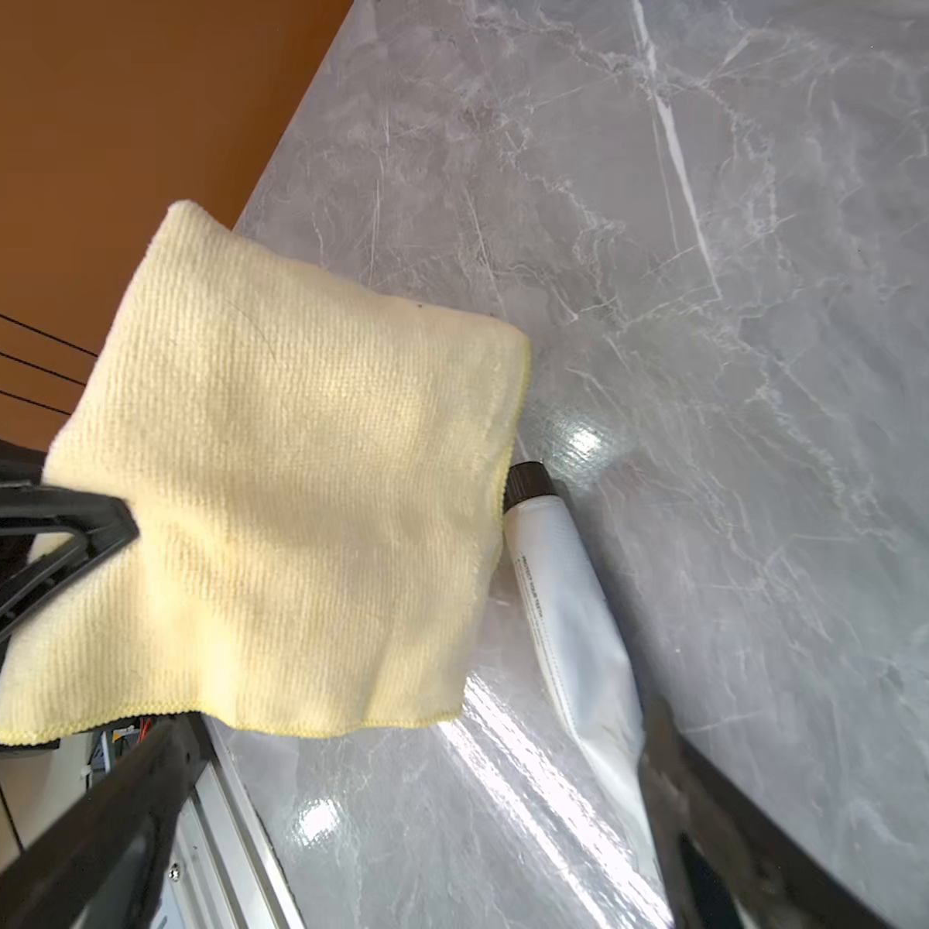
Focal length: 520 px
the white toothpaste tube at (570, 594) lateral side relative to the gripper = right
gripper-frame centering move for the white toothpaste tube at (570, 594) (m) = 0.071 right, then 0.072 down
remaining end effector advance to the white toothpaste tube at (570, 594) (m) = 0.124
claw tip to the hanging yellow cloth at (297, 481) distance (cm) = 9.8
